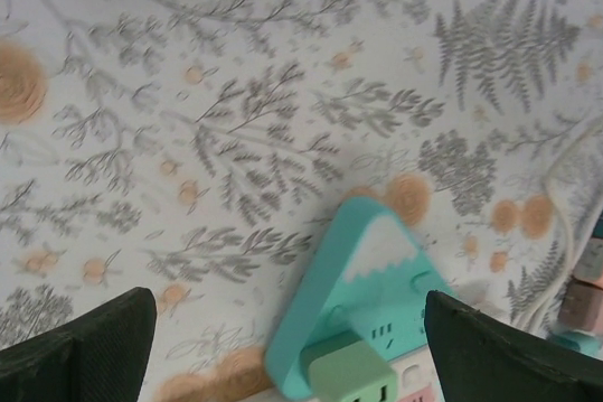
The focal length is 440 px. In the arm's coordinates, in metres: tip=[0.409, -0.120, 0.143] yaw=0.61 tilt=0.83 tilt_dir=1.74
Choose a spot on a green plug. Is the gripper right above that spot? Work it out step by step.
Green plug: pixel (351, 381)
Going straight down, the gripper lands at: (199, 246)
Gap right in the picture ≈ 0.066 m
Gap up in the picture ≈ -0.071 m
Picture right, in the arm's axes = (cos(yaw), sin(yaw)) = (cos(0.61), sin(0.61)) = (0.820, 0.573)
Picture up, in the arm's axes = (-sin(yaw), cos(yaw)) = (-0.573, 0.820)
Move = gap right × picture right + gap up × picture up = 0.066 × (0.820, 0.573) + (-0.071) × (-0.573, 0.820) = (0.095, -0.020) m
Target = tip + move = (0.409, -0.120) + (0.095, -0.020) = (0.504, -0.140) m
Distance to move = √(0.095² + (-0.020)²) = 0.097 m
Lined up (within 0.02 m)? 0.097 ≥ 0.02, so no
